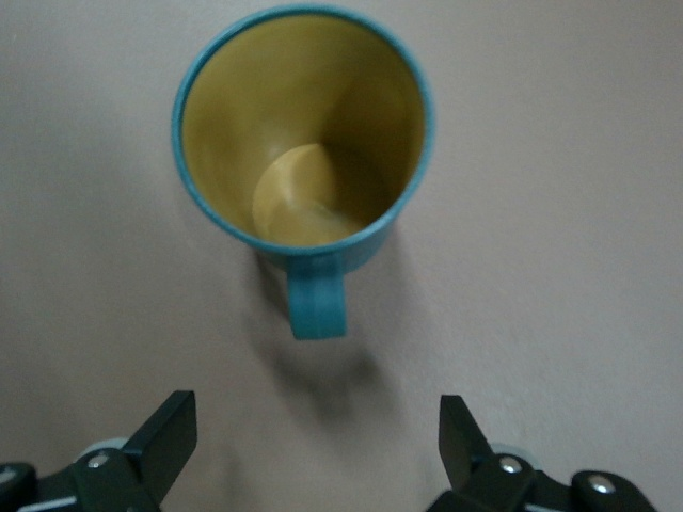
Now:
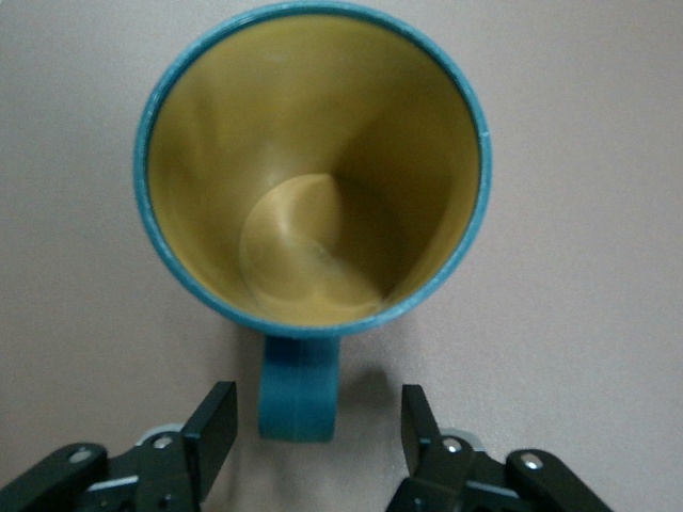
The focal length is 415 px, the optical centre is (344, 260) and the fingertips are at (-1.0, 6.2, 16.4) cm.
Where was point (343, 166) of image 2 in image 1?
[328, 134]
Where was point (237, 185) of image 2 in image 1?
[247, 159]
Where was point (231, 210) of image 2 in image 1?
[244, 182]
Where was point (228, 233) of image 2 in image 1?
[243, 202]
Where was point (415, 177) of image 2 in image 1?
[386, 132]
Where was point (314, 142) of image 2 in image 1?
[303, 117]
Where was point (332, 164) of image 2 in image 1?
[319, 134]
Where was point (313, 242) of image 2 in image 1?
[313, 202]
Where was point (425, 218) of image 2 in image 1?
[399, 165]
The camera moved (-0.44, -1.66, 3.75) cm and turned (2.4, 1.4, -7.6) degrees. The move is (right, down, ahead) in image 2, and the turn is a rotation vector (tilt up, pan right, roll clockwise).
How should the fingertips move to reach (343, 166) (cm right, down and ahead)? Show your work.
Same point in image 1: (328, 134)
Lens distortion: small, but the shift is too small to rely on once the turn is undone
Depth ≈ 18.1 cm
Right of the camera = (x - centre x) × depth / focal length = (343 - 344) × 18.1 / 415 = 0.0 cm
Down from the camera = (y - centre y) × depth / focal length = (166 - 260) × 18.1 / 415 = -4.1 cm
From the fingertips = (right, down, depth) - fingertips = (0.0, -4.1, 18.1) - (-1.0, 6.2, 16.4) = (1.0, -10.3, 1.7) cm
Between the fingers? no
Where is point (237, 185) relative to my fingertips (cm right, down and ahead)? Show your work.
Same point in image 1: (247, 159)
Lens distortion: small
Without the rotation = (247, 159) rotated by (-2.4, -1.4, 7.6) degrees = (250, 164)
Shift in y = 164 - 185 = -21 px
Pixels from centre = 164 - 260 = -96 px
Depth = (focal length × move down - pixels from centre × move ahead) / shift = (415 × (-1.66) - (-96) × 3.75) / (-21) = (-688.9 - (-360)) / (-21) = -328.9 / (-21) = 15.7 cm
Right of the camera = (x - centre x) × depth / focal length = (237 - 344) × 15.7 / 415 = -4.0 cm
Down from the camera = (y - centre y) × depth / focal length = (185 - 260) × 15.7 / 415 = -2.8 cm
From the fingertips = (right, down, depth) - fingertips = (-4.0, -2.8, 15.7) - (-1.0, 6.2, 16.4) = (-3.0, -9.0, -0.7) cm
Between the fingers? no
